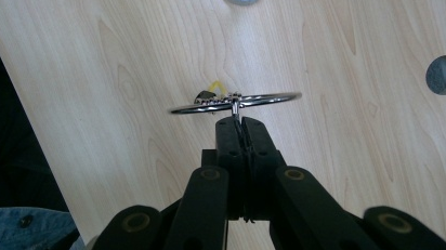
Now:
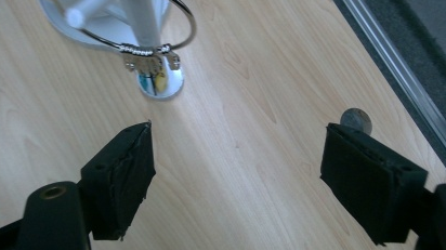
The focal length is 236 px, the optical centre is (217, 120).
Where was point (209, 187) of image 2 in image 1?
[269, 105]
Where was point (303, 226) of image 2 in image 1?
[350, 163]
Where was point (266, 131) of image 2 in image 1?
[342, 61]
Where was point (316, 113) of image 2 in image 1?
[404, 52]
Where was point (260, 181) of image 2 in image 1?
[320, 111]
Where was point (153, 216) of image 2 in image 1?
[210, 121]
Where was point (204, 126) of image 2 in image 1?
[277, 41]
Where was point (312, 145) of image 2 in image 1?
[386, 87]
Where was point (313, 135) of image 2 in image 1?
[391, 77]
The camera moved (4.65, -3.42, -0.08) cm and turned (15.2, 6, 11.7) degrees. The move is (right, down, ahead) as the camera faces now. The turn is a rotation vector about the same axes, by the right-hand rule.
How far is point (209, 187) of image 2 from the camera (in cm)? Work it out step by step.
Match in image 1: (269, 105)
Lens distortion: small
Corrected for the turn = (269, 105) rotated by (-15.2, -6, -11.7) degrees = (246, 160)
Parallax in x = 246 − 209 = 37 px
Pixels from centre = 246 − 217 = 29 px
Depth = (focal length × move right − pixels from centre × move ahead) / parallax = (236 × 4.65 − 29 × (-0.08)) / 37 = (1097.4 − (-2.32)) / 37 = 1099.72 / 37 = 29.7 cm
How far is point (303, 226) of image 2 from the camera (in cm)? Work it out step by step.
Match in image 1: (350, 163)
Lens distortion: small
Corrected for the turn = (350, 163) rotated by (-15.2, -6, -11.7) degrees = (339, 201)
Parallax in x = 339 − 303 = 36 px
Pixels from centre = 339 − 217 = 122 px
Depth = (focal length × move right − pixels from centre × move ahead) / parallax = (236 × 4.65 − 122 × (-0.08)) / 36 = (1097.4 − (-9.76)) / 36 = 1107.16 / 36 = 30.8 cm
